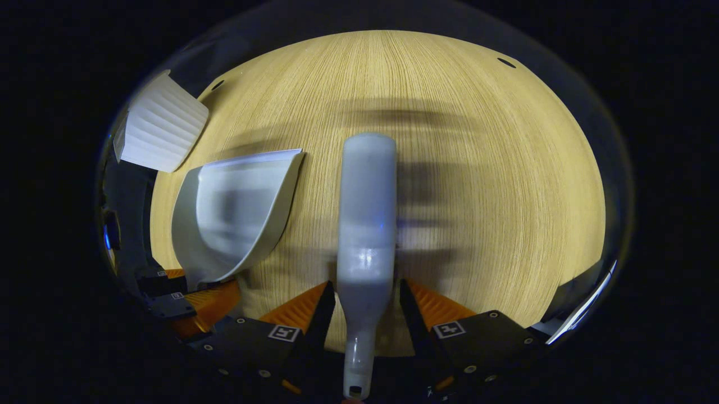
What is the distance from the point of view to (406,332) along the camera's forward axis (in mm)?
128

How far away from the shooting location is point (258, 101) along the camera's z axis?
191 mm

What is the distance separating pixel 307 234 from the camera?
0.507 feet

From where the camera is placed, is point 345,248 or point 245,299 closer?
point 345,248

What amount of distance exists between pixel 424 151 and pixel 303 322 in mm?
171

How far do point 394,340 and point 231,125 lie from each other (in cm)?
37.5

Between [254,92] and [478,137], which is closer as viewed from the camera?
[478,137]

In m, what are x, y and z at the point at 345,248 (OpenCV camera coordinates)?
(-0.010, 0.031, 0.112)

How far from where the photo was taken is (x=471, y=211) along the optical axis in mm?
135

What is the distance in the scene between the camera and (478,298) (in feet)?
0.403

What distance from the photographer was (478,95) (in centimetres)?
14.3

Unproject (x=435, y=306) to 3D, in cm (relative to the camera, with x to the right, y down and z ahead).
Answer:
(4.6, 7.0, 8.8)

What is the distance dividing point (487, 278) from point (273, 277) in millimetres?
208

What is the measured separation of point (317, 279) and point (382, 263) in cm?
7.4

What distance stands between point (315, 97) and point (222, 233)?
21.9 cm

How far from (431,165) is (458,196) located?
3.8cm

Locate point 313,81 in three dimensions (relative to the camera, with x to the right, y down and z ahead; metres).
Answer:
(-0.064, -0.193, 0.181)

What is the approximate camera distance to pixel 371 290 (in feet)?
0.349

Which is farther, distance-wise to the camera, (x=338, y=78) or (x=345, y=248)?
(x=338, y=78)

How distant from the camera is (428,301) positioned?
96 mm

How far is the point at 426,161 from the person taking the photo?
146 millimetres
